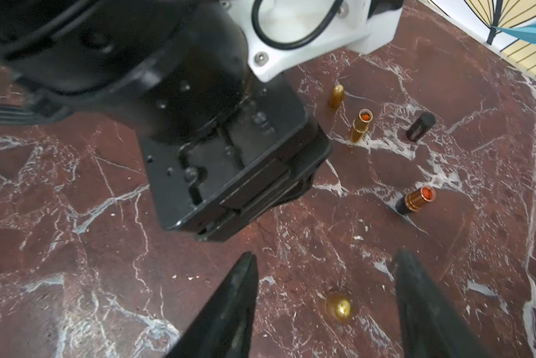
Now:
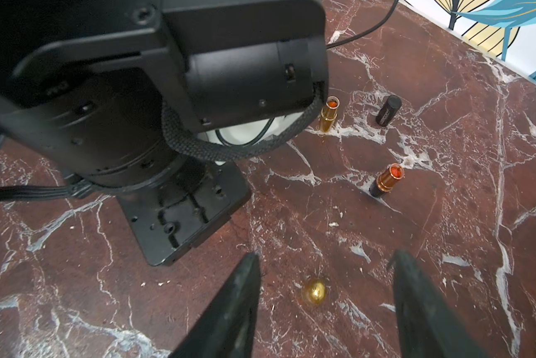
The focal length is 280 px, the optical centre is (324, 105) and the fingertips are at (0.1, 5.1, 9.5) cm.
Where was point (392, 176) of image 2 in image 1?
[422, 197]
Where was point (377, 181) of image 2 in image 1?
[406, 199]
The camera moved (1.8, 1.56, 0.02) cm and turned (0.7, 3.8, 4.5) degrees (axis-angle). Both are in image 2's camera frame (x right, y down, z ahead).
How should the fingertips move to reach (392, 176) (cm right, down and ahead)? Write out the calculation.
In image 1: (422, 197)
Lens distortion: small
Without the rotation = (422, 197) rotated by (-0.7, -3.8, -4.5) degrees = (409, 192)
Parallax in x = 409 - 392 = 17 px
Pixels from centre = 409 - 324 = 85 px
Depth = (focal length * move right - pixels from centre * move ahead) / parallax = (280 * 1.8 - 85 * 0.02) / 17 = (504 - 1.7) / 17 = 502.3 / 17 = 29.5 cm
Right of the camera ~ 7.1 cm
Down from the camera ~ 6.9 cm
Offset = (right, down, depth) - fingertips = (7.1, 6.9, 29.5) - (0.1, 5.1, 9.5) = (7.0, 1.8, 20.0) cm
Would the fingertips close on that exact spot? no
